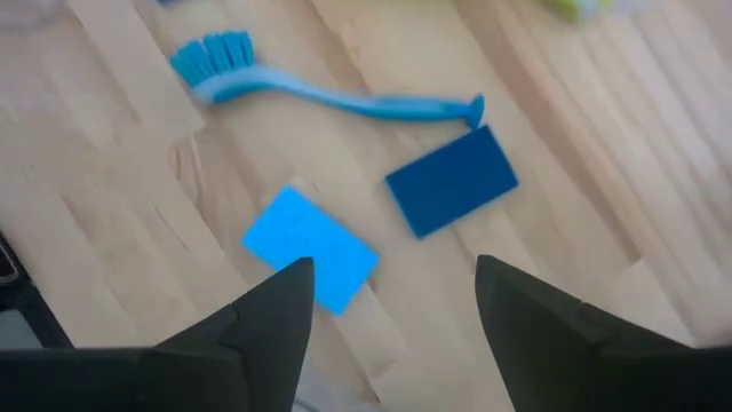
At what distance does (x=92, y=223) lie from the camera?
1.046ft

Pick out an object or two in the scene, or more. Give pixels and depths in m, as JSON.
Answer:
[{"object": "light blue flat rectangular sponge", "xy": [309, 248], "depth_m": 0.314}, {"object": "blue long-handled dish brush", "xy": [400, 109], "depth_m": 0.313}, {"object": "dark blue rectangular sponge", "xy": [451, 181], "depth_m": 0.325}]

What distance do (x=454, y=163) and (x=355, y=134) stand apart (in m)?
0.09

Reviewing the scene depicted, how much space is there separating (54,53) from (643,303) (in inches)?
22.83

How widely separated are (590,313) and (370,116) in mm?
285

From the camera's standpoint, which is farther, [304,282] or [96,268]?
[96,268]

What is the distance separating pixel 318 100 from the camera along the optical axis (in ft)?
1.09

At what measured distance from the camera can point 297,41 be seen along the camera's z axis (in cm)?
33.2

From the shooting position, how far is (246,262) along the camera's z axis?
0.33 meters

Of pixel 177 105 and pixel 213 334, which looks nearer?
pixel 213 334

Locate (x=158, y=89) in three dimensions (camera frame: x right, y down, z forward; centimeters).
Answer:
(-18.0, -10.4, 32.4)

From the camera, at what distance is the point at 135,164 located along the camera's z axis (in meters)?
0.32

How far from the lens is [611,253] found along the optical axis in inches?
13.58

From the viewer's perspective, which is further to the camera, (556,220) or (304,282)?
(556,220)

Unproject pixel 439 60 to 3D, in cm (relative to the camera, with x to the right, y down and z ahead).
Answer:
(7.1, -13.6, 34.0)

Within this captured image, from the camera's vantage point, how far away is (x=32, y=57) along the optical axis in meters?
0.32

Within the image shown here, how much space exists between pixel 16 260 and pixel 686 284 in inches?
23.78

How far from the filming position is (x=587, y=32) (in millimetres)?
349
